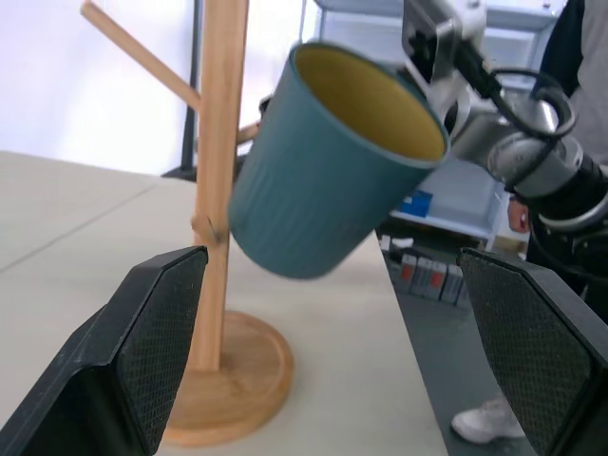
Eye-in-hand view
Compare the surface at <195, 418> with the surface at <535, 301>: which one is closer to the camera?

the surface at <535, 301>

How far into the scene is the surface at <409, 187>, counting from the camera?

~16.5 cm

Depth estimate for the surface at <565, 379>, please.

~6.2 cm

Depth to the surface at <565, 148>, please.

~31.4 cm

